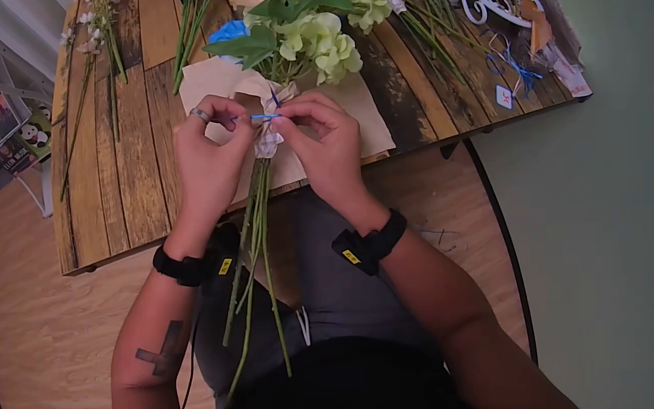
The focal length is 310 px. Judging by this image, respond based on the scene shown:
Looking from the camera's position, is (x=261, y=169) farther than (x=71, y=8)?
No

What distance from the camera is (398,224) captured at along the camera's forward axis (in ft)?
1.21

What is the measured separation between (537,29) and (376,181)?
734 mm

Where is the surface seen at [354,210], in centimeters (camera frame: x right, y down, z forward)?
(3.1, 0.6, 35.5)

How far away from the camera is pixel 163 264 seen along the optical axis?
306mm

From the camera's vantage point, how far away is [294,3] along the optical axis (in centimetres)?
28.3

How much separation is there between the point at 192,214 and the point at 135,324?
153 mm

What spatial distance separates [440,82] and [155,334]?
56.6 cm

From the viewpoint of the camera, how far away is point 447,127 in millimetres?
464

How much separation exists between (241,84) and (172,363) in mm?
356

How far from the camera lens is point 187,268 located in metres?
0.32

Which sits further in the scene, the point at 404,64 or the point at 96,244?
the point at 404,64

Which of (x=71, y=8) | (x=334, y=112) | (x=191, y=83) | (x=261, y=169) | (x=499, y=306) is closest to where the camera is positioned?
(x=334, y=112)

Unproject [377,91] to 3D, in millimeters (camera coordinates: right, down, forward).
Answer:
(84, -178, 471)

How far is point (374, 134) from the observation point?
45.0cm

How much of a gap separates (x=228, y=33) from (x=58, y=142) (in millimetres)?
420

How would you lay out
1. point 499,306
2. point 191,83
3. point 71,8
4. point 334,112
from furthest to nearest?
point 499,306, point 71,8, point 191,83, point 334,112

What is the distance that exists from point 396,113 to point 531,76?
1.106ft

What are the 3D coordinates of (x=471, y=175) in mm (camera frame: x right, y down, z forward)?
(619, -125, 1222)

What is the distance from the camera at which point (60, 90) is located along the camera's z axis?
0.47m

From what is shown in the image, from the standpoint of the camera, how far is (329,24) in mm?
302

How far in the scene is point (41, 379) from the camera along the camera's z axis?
0.90 metres

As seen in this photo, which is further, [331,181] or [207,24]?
[207,24]
